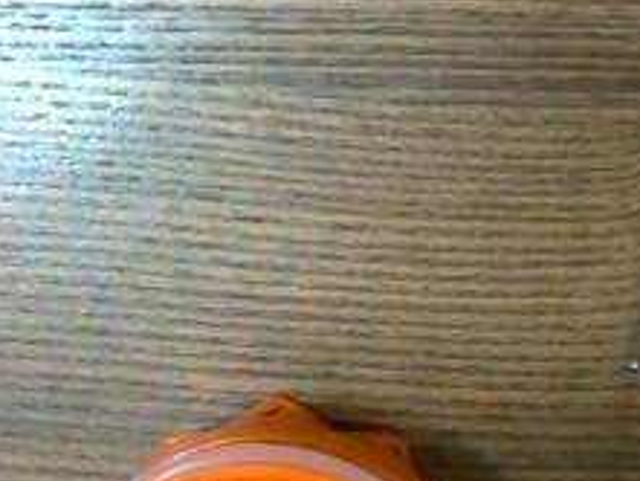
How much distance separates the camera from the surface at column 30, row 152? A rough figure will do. 14 cm
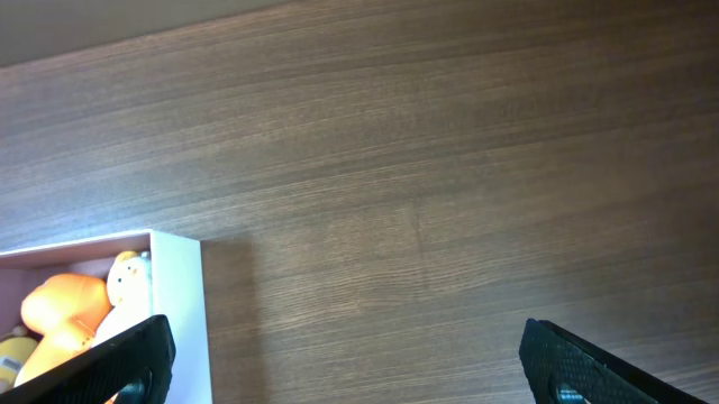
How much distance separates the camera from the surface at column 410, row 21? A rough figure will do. 45 cm
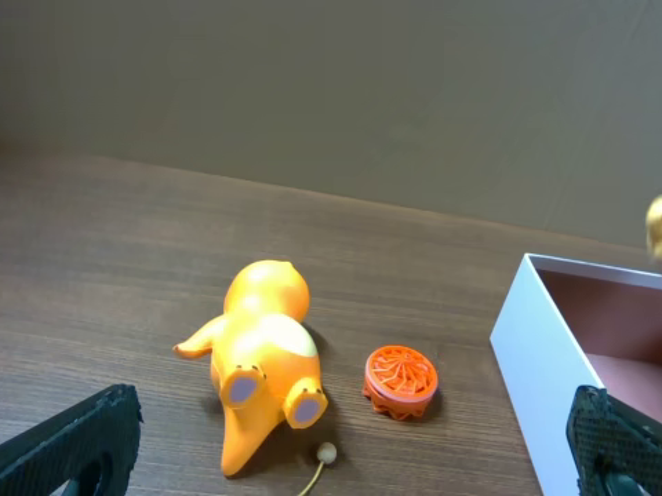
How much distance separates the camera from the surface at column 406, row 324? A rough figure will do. 40 cm
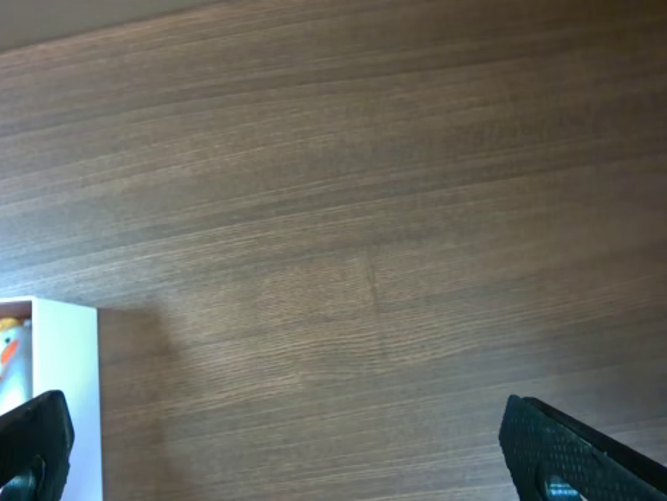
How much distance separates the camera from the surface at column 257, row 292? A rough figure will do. 39 cm
